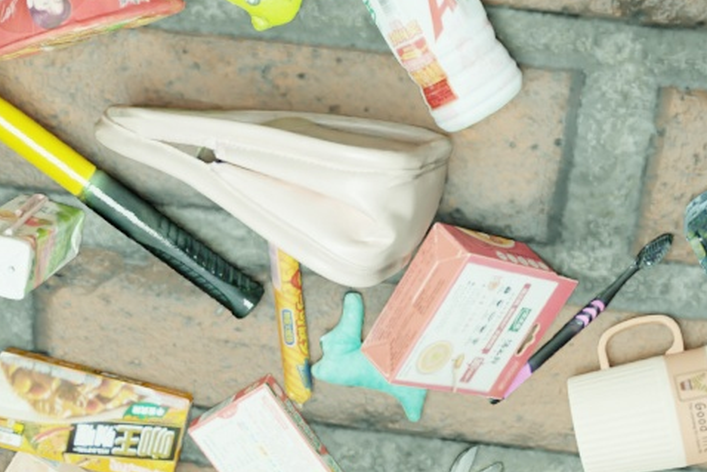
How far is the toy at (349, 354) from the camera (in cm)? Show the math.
Edges: (321, 346), (427, 391)
True size ≈ 8.9 cm
Apparent size = √((427 − 321)² + (391 − 346)²) = 115 px
Focal length ≈ 1360 px
Depth = focal length × true size / apparent size = 1360 × 8.9 / 115 = 105.3 cm
